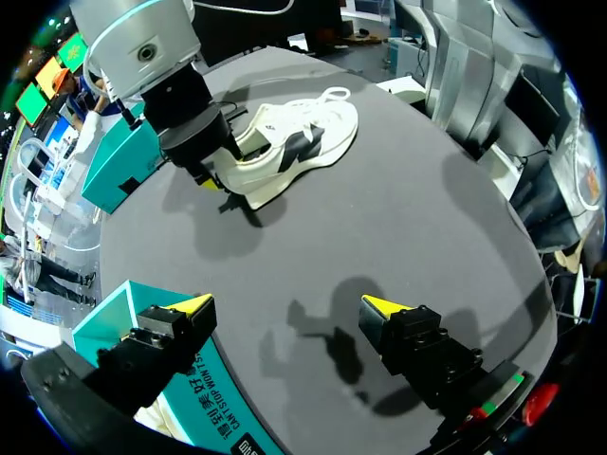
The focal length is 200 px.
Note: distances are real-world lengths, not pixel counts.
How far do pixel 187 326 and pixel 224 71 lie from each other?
1026mm

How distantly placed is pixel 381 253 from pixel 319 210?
0.383 ft

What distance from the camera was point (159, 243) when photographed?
14.00 inches

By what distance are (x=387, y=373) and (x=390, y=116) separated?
0.495 meters

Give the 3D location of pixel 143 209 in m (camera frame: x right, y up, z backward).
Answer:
(-0.394, 0.043, -0.412)

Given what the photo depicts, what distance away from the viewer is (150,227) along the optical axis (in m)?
0.379

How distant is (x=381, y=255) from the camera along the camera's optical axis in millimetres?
267

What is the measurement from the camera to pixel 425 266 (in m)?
0.245

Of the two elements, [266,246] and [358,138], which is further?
[358,138]

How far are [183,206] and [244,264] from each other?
20.4 cm

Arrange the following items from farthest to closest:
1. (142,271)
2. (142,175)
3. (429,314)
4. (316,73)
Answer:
(316,73) > (142,175) > (142,271) > (429,314)

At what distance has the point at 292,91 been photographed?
0.477 m

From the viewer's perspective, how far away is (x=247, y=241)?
317 millimetres

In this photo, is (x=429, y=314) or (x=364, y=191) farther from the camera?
(x=364, y=191)

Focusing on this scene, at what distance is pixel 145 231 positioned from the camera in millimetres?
379

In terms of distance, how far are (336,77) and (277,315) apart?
63.6cm

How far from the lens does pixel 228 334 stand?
0.857 ft

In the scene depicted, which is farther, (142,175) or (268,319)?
(142,175)

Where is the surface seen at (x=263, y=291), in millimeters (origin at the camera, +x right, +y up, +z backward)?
(-47, -96, -280)

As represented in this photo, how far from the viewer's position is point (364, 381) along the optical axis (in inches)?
7.84

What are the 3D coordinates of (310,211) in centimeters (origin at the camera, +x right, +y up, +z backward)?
(2.4, 2.2, -31.6)

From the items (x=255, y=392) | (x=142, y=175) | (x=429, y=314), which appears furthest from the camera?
(x=142, y=175)

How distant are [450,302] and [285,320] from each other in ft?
0.816
